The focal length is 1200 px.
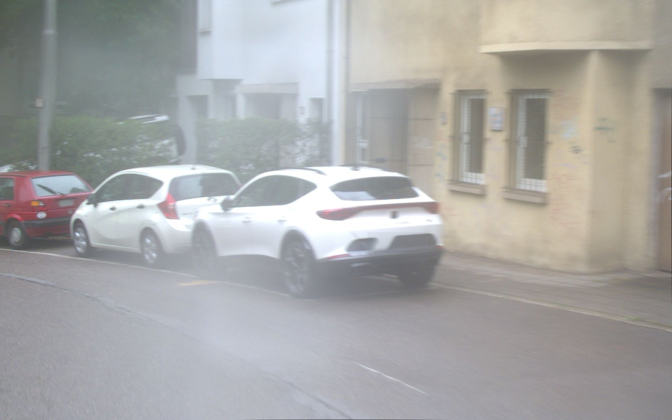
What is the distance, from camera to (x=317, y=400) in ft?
27.0

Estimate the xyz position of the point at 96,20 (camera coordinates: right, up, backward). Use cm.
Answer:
(-680, 529, -3440)

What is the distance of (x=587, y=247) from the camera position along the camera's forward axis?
49.0 ft

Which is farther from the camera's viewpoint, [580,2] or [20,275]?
[20,275]

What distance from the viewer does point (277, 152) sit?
71.4ft

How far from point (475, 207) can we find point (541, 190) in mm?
1646

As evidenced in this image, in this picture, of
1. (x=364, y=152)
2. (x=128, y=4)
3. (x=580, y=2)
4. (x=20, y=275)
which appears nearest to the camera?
(x=580, y=2)

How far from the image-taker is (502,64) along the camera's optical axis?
16754mm

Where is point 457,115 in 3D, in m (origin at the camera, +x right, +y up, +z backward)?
(1.87, 1.35, -18.13)

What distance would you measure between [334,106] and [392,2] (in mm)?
2904

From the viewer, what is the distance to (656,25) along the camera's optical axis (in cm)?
1421

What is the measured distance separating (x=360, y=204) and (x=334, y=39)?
31.1ft

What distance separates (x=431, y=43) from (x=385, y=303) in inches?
262

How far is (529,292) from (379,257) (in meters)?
1.79

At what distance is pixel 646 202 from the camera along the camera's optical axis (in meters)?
14.6

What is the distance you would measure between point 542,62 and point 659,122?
2.06 m

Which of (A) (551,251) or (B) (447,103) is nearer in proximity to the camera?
(A) (551,251)

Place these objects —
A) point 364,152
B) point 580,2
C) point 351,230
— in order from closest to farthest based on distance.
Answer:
point 351,230 < point 580,2 < point 364,152

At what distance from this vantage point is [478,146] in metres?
17.9

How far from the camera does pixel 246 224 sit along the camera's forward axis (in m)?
15.3

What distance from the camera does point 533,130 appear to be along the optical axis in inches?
645

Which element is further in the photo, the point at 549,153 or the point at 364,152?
the point at 364,152

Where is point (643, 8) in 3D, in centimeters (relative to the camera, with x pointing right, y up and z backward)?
(367, 232, -1424)
